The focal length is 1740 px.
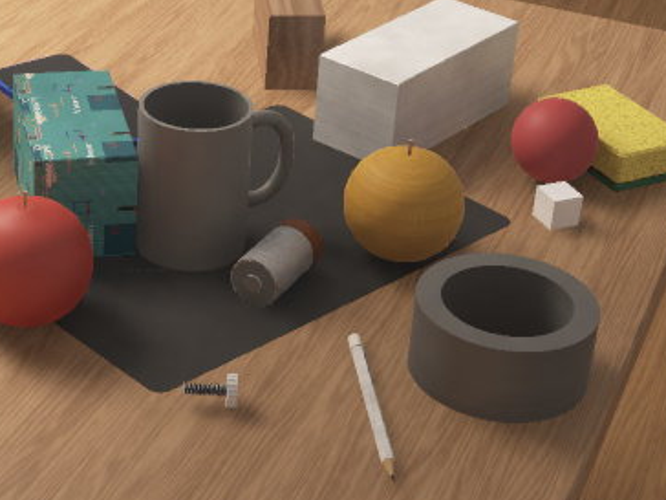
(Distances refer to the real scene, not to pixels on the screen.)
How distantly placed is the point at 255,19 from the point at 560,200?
0.35 meters

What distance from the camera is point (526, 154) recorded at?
1.21 meters

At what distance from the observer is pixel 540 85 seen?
1.38 meters

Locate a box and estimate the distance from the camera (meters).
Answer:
(414, 79), 1.215 meters

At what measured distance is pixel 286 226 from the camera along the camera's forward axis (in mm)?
1093

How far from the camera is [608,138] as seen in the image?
1.24 metres

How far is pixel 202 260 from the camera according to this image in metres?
1.10

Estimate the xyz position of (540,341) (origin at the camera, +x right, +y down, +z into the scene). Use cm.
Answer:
(11.4, 5.0, 97.7)

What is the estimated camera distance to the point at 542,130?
1.21m

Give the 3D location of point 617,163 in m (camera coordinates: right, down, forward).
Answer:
(0.197, -0.060, 1.227)

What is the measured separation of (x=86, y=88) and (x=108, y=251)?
119 mm

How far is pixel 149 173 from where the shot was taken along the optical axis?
1.08 meters

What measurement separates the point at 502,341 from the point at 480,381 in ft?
0.09

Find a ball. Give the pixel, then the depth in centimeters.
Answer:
(555, 140), 120.2 centimeters

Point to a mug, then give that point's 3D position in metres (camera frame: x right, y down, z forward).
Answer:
(200,173), at (-0.081, -0.047, 1.064)

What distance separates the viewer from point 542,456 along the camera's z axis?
96.7 cm
